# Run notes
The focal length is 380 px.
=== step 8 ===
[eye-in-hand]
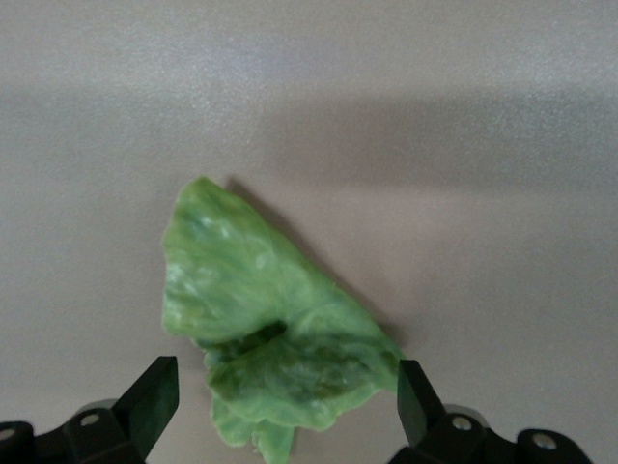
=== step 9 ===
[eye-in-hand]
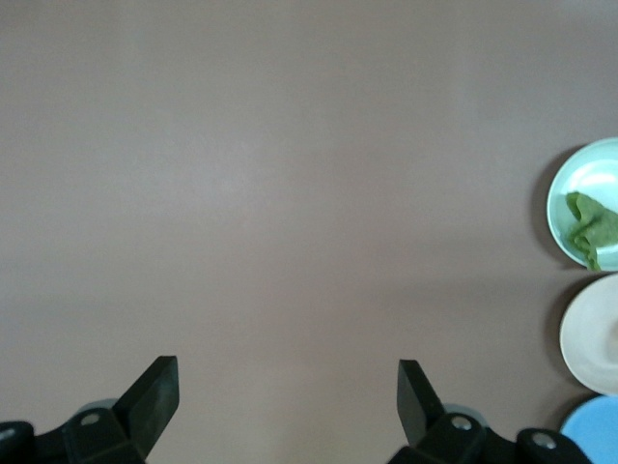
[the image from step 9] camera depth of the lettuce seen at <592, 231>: 56.8 cm
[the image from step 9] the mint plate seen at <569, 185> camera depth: 57.4 cm
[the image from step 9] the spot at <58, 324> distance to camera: 63.8 cm
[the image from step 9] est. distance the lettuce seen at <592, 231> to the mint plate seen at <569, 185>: 7.9 cm
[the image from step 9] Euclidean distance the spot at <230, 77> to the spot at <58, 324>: 50.8 cm
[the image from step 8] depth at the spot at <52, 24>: 13.1 cm
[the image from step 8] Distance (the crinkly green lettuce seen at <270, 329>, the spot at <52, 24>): 13.5 cm
